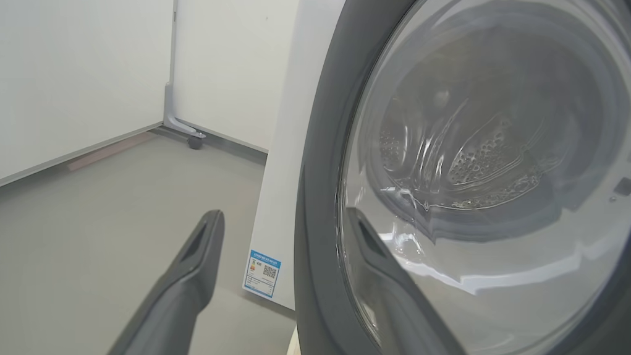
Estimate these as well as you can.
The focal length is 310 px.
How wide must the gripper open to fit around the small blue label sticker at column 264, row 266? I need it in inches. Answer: About 2.3 inches.
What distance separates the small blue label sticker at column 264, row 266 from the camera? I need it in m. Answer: About 0.574 metres.
